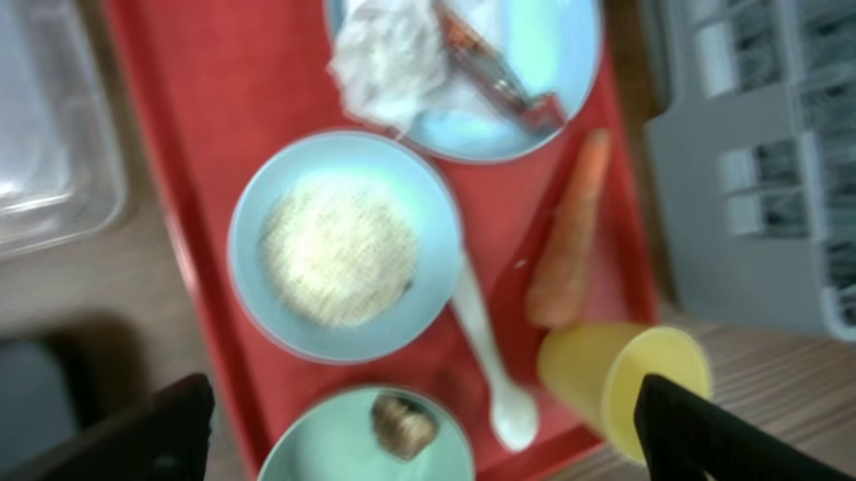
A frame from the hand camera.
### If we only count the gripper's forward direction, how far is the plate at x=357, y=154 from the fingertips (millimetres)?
About 164 millimetres along the axis.

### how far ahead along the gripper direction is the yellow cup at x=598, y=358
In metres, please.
Still 0.117 metres.

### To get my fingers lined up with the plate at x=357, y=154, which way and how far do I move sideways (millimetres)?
38 millimetres to the left, approximately.

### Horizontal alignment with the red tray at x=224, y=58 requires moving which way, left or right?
Left, judging by the image.

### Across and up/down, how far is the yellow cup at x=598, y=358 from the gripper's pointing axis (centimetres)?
Move the gripper 9.5 centimetres to the right and 9.2 centimetres down.

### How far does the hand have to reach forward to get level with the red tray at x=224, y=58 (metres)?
Still 0.196 metres.

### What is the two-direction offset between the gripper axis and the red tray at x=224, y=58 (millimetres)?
In the gripper's own frame, pointing the fingers straight at the red tray at x=224, y=58 calls for a shift of 116 millimetres to the left and 58 millimetres up.

